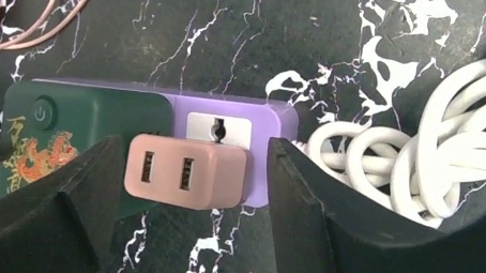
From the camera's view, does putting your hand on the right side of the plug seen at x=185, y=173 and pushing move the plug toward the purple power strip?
no

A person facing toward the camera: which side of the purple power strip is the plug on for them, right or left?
right

